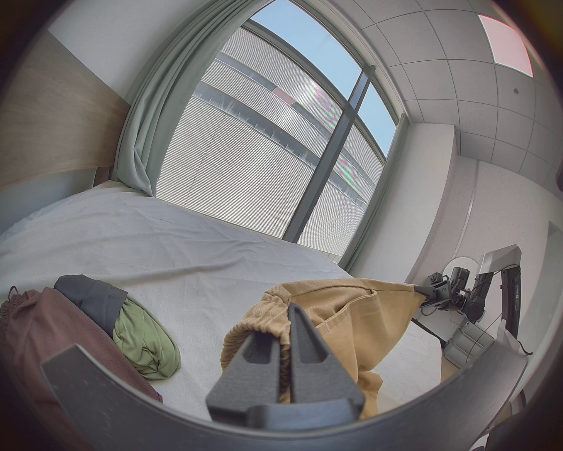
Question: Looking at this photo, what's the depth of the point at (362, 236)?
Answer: Close to 1933 millimetres.

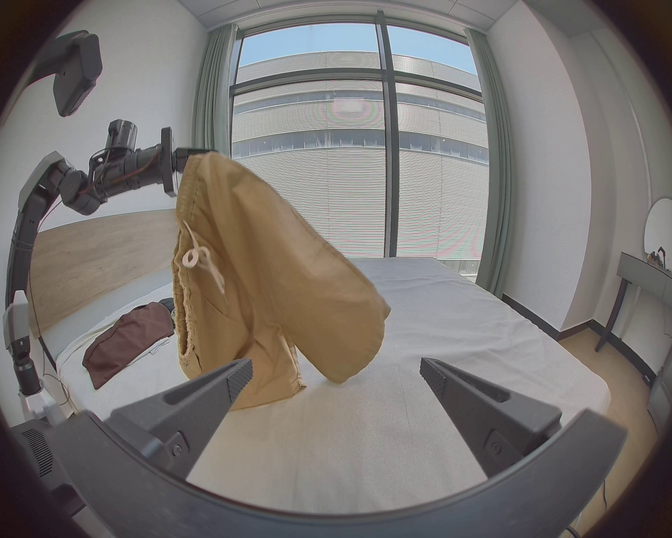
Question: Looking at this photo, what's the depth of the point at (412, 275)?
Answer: Close to 1019 millimetres.

